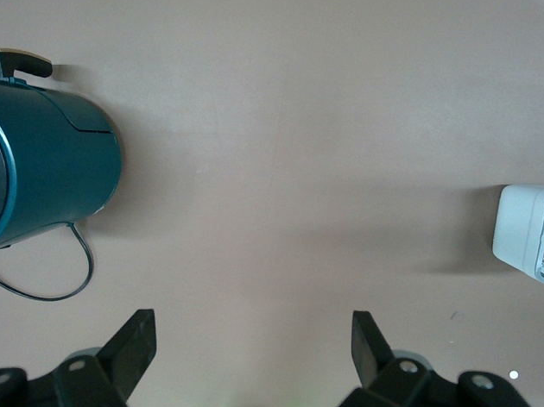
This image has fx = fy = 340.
If you stretched a string from the spot at (185, 397) straight to the spot at (395, 362), how long would it be in cm? Round it. Digits only.
Answer: 72
Determine the distance from the spot at (415, 142) to the spot at (343, 178). Use cm. Round it. Digits only.
Answer: 14
Along the viewing direction, how far away is the spot at (185, 397) in cm? Round it. Digits only.
Answer: 69
From where this photo was taken, how far away is the spot at (395, 362) in cm? Round it. Digits only.
Answer: 10
Please report the distance between the lens and the spot at (142, 197). Use cm. Round it. Digits only.
Answer: 62
